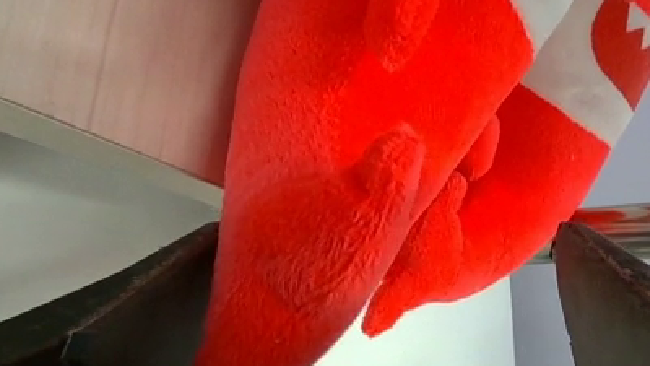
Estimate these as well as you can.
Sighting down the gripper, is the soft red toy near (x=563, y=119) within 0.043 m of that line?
Nope
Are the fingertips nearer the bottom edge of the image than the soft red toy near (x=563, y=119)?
Yep
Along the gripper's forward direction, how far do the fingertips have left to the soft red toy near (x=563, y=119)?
0.088 m
